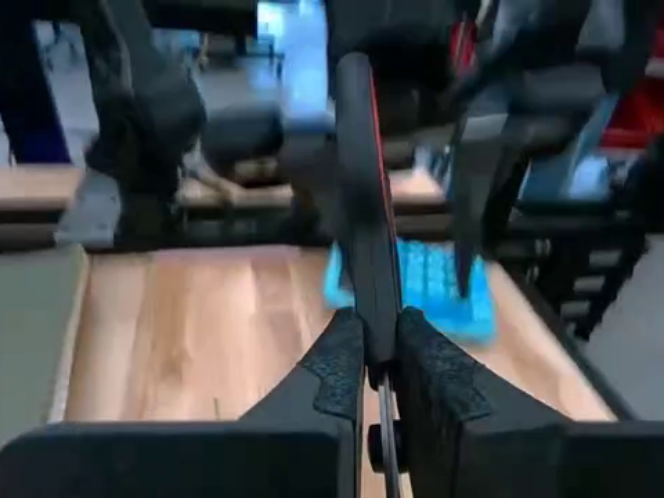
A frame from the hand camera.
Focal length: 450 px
Tell me the distance from the viewpoint to the spot at 469,386. Round it. Reply in plain English.
Estimated at 7 cm.

Which is nearer to the camera, would you say: the spot at 465,406 or the spot at 216,389? Reply in plain English.
Should be the spot at 465,406.

Order the spot at 24,228 and the spot at 589,311 by distance to the camera: which is closest? Reply in plain English.
Going with the spot at 24,228.

Let me know the depth of the spot at 415,378. Round it. Reply in plain English.
Its depth is about 7 cm.

Distance of the spot at 10,177 from the lens? Round it. Reply in plain English.
I'd say 52 cm.

Now find how far the spot at 469,386 is from the spot at 10,177. Round it. Reply in plain English.
Approximately 61 cm.

